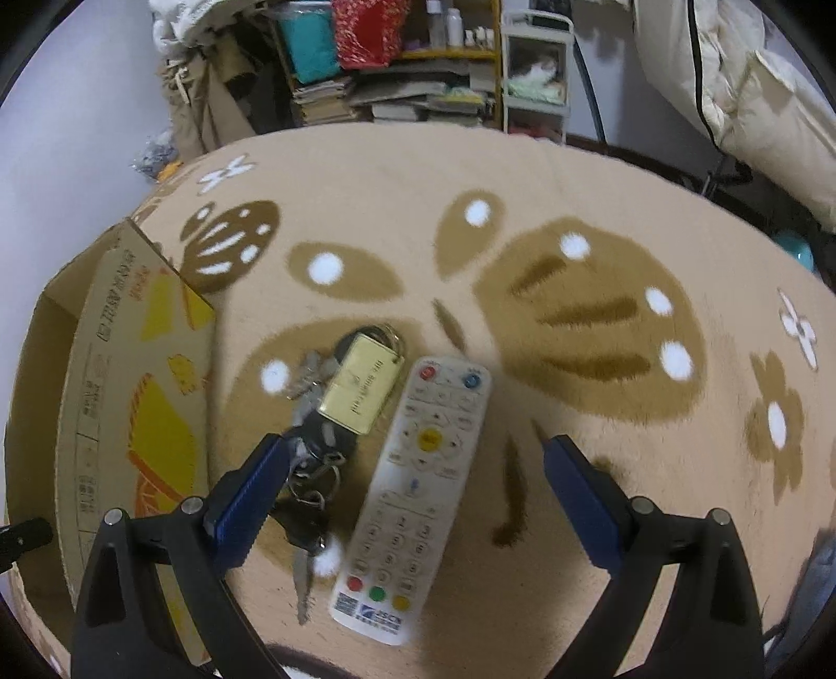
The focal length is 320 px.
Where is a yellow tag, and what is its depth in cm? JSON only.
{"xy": [358, 390], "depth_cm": 16.8}
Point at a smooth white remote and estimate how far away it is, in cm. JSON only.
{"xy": [396, 548], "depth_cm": 12.2}
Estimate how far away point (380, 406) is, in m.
0.170
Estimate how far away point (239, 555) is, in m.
0.063
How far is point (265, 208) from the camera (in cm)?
26.0
